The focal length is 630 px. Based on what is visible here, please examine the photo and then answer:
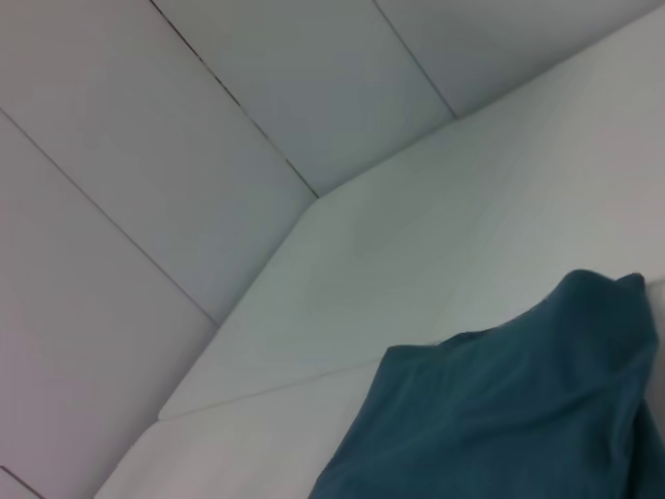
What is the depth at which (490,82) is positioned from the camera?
1022mm

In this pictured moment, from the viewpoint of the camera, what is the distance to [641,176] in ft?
1.838

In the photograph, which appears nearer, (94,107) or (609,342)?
(609,342)

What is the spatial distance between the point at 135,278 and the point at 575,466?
2.818ft

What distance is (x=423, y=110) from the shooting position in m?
1.113

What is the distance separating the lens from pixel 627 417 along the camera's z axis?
0.366 m

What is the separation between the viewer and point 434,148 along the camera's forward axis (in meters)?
1.060

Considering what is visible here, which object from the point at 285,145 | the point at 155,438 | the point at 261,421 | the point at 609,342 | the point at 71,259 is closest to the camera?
the point at 609,342

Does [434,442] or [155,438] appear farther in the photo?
[155,438]

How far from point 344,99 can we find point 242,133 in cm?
24.2

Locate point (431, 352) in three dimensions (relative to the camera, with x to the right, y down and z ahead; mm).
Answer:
(84, 91, 569)

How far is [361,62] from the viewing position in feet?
3.620

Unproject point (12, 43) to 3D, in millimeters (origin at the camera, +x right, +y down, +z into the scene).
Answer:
(-531, -340, 1034)

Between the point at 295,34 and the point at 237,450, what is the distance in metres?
0.741

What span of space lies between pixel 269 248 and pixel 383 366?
0.709 metres

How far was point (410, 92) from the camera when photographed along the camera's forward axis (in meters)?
1.099

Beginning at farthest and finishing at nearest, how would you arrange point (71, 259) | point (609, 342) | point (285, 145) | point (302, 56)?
point (285, 145) > point (302, 56) > point (71, 259) > point (609, 342)

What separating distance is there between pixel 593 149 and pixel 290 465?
444mm

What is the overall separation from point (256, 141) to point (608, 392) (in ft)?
3.364

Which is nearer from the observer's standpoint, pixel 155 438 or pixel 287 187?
pixel 155 438

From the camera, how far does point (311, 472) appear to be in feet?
1.826

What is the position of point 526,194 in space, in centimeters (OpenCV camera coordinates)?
(20.4, -6.2, 68.9)

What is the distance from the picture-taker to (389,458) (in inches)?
19.50
